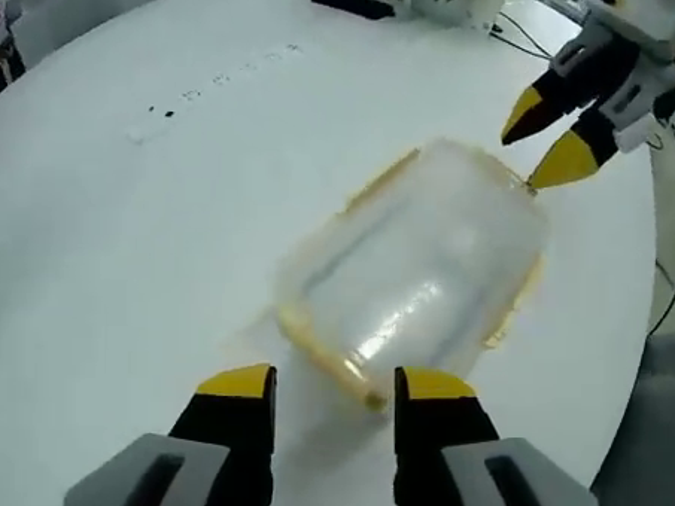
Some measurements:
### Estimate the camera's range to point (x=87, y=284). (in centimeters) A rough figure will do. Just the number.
20

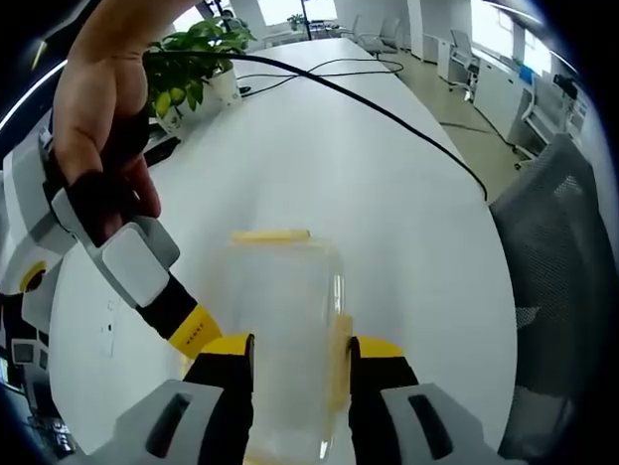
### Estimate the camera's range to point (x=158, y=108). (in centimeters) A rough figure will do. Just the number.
32

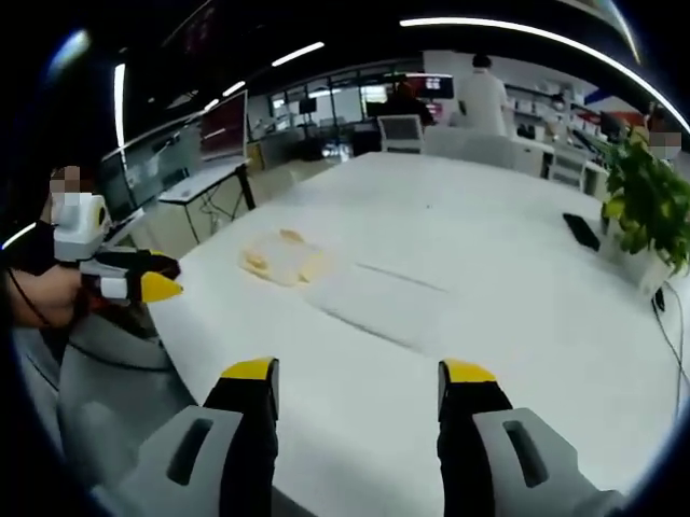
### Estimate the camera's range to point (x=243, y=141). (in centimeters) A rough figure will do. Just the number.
58

